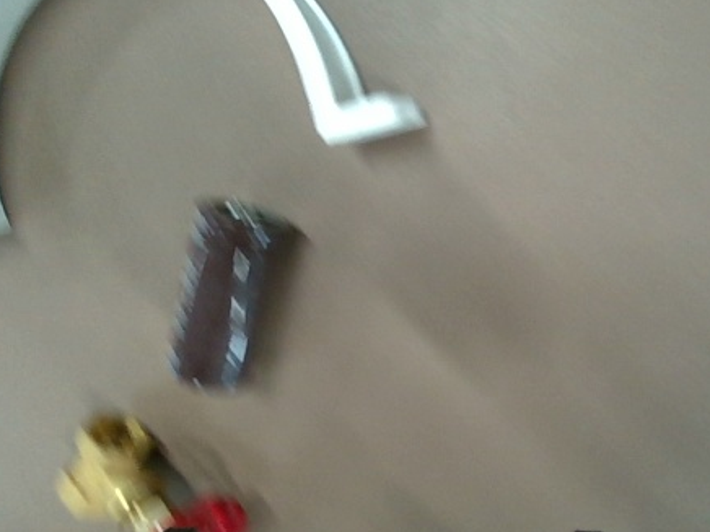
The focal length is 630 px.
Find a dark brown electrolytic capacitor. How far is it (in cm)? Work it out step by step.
Position in the image: (236, 238)
Edge pixels: (192, 383), (249, 207)
Size in pixels = √((249 - 192)² + (383 - 207)²) = 185 px
Actual size ≈ 6.4 cm
Depth = focal length · actual size / size in pixels = 630 · 6.4 / 185 = 21.8 cm
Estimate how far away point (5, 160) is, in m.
0.24
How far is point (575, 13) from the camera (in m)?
0.19
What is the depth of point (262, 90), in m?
0.22
